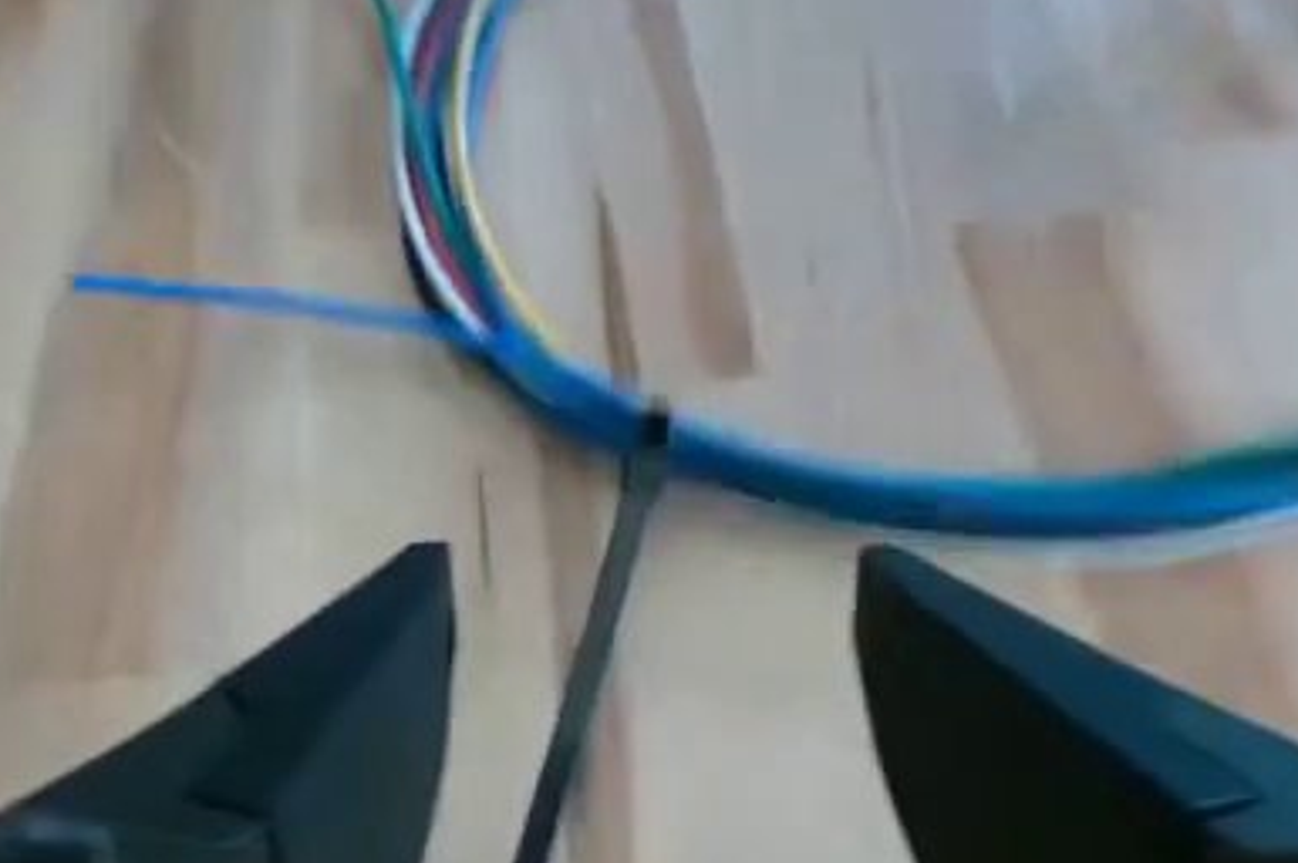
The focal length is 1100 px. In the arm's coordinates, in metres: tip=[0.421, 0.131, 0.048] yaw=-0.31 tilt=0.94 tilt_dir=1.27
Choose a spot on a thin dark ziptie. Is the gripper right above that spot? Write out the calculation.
Thin dark ziptie: pixel (611, 561)
Where the gripper would land: (640, 773)
Gap right in the image: about -0.004 m
Gap up in the image: about 0.035 m
Image right, in the arm's axes = (cos(yaw), sin(yaw)) = (cos(-0.31), sin(-0.31)) = (0.952, -0.305)
Image up, in the arm's axes = (-sin(yaw), cos(yaw)) = (0.305, 0.952)
Move = gap right * image right + gap up * image up = -0.004 * (0.952, -0.305) + 0.035 * (0.305, 0.952) = (0.007, 0.035) m
Target = tip + move = (0.421, 0.131) + (0.007, 0.035) = (0.428, 0.166) m
Length of the move = sqrt(0.007^2 + 0.035^2) = 0.036 m
Lined up (within 0.02 m)? 0.036 >= 0.02, so no
